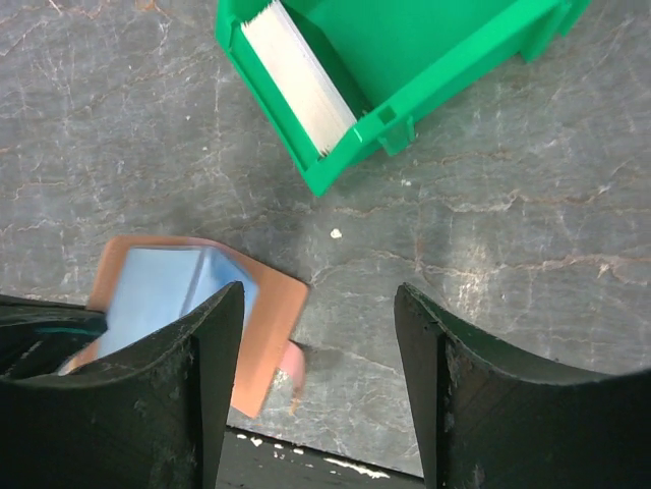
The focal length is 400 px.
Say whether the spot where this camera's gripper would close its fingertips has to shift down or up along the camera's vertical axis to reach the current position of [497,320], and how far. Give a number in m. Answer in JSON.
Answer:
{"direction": "down", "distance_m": 0.028}

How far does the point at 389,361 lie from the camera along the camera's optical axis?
260 millimetres

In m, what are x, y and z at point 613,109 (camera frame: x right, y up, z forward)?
(0.163, 0.076, 0.221)

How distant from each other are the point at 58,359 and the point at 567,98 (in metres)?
0.309

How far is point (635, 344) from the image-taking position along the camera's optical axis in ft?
0.739

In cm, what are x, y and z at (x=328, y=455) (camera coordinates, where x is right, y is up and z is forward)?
(0.3, -14.5, 27.5)

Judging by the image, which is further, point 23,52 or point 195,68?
point 23,52

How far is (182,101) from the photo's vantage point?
0.286 metres

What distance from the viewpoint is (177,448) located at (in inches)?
3.18

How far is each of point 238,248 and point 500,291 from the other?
175 millimetres

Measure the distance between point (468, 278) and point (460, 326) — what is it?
15.4cm

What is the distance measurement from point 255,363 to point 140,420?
224mm

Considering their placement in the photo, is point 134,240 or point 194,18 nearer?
point 134,240

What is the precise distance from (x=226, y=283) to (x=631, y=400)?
0.233 m

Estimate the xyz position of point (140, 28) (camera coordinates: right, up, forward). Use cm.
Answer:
(-13.5, 16.1, 29.1)

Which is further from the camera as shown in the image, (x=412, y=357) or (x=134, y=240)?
(x=134, y=240)

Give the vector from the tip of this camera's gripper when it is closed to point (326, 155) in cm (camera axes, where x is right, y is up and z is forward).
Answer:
(0.3, 6.5, 5.9)

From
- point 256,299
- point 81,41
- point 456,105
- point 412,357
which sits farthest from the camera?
point 81,41

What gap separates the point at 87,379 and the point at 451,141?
22.9 centimetres

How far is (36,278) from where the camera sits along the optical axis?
0.329m

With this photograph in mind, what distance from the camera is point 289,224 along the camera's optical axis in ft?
0.891

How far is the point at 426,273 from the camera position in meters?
0.251

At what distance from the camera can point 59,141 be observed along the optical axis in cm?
31.5

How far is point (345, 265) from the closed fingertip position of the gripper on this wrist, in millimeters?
116

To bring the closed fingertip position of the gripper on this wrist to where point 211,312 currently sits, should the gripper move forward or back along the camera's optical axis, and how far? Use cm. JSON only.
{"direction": "back", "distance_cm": 3.7}

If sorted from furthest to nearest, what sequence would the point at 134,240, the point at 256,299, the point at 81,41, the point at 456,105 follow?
the point at 81,41 > the point at 256,299 > the point at 456,105 > the point at 134,240

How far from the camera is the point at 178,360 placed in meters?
0.082
